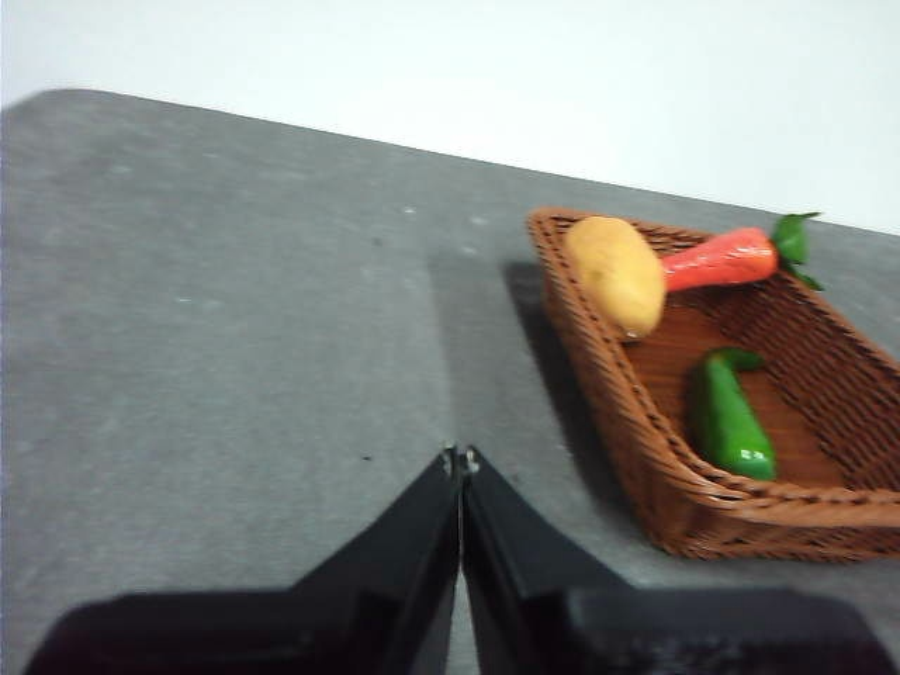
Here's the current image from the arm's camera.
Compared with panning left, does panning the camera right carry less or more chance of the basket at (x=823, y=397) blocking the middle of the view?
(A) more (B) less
A
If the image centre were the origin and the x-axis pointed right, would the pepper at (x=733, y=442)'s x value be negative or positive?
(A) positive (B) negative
A
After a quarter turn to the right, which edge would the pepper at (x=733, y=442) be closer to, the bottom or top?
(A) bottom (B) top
A
